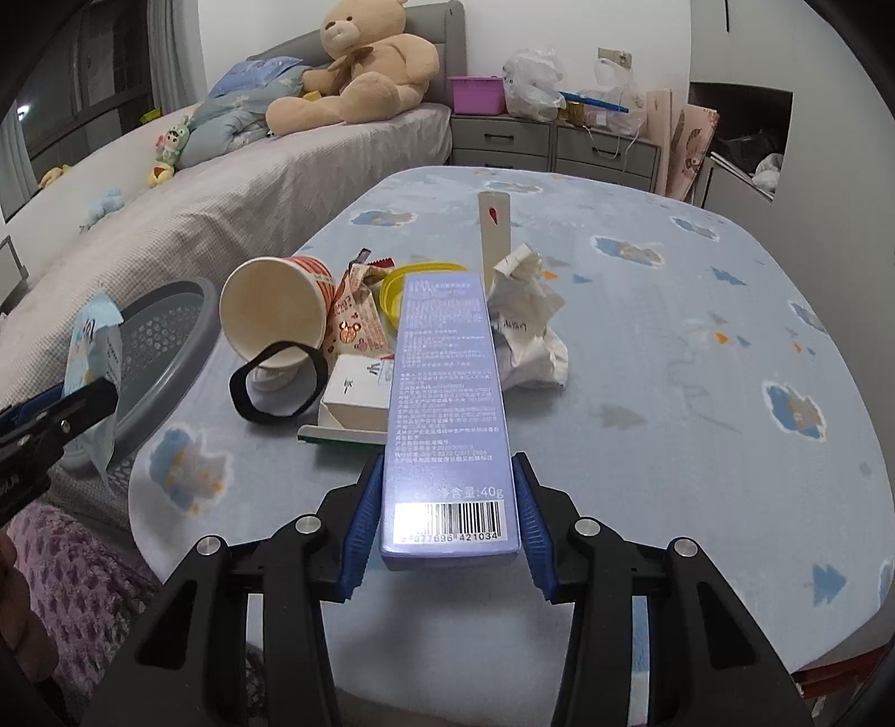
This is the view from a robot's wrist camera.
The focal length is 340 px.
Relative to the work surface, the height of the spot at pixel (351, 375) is 2.7cm.
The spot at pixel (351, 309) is 2.4cm above the work surface.
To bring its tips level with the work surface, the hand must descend 4.2cm.
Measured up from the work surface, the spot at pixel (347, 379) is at 2.8cm.
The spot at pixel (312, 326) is 3.9cm above the work surface.
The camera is 16.3cm above the work surface.
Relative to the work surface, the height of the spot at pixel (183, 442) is 0.0cm.
